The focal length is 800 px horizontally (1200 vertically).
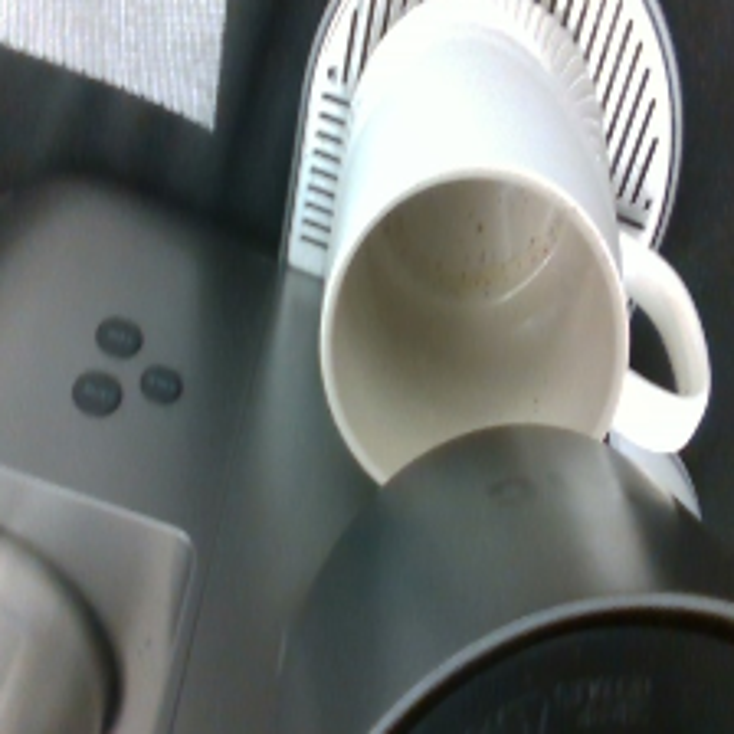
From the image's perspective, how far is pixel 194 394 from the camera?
294mm

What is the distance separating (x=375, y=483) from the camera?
291mm

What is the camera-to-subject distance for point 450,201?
1.051ft

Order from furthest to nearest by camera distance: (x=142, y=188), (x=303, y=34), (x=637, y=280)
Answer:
(x=142, y=188) > (x=303, y=34) > (x=637, y=280)

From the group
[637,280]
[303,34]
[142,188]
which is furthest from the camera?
[142,188]

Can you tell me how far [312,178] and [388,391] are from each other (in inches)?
3.00

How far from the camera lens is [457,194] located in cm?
31.9

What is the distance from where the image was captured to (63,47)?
0.345m

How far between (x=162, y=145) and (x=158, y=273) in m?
0.051

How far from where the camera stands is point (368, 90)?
0.294 metres

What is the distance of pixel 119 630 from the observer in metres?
0.281

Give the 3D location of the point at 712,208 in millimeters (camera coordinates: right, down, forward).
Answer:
(141, -45, 345)

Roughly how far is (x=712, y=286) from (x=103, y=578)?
0.264 m

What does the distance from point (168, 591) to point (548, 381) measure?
0.141m

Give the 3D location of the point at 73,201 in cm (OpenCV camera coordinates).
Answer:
(-12.8, -4.6, 33.9)

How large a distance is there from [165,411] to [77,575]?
0.046 metres

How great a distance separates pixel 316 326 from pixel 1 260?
122 millimetres

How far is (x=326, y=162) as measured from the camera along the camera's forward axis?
0.327 meters

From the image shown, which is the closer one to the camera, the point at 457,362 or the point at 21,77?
the point at 457,362

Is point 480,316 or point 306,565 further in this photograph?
point 480,316

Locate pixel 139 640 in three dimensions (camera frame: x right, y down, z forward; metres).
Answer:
(-0.083, 0.063, 0.282)

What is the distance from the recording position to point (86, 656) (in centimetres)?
27.9

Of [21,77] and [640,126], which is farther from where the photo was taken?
[21,77]
